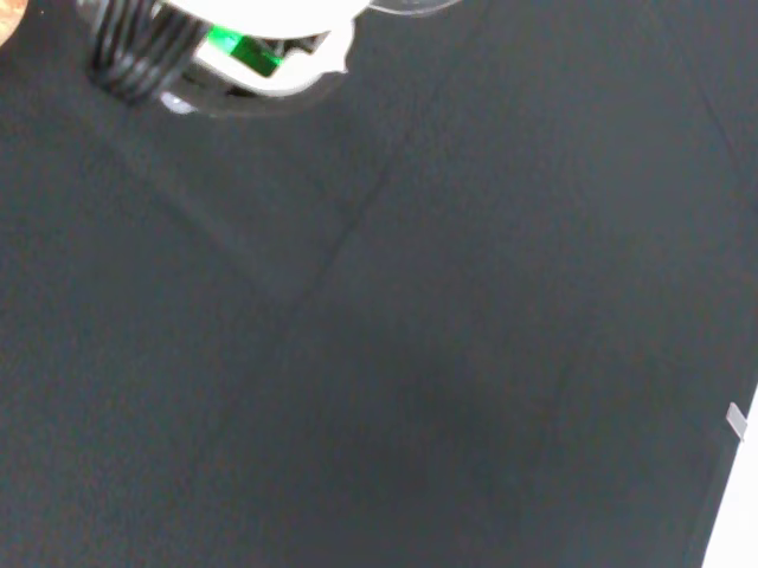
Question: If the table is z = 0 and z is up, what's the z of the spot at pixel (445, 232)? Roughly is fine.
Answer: Its height is 0.00m.

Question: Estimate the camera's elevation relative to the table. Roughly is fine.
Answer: The camera is at 0.31m.

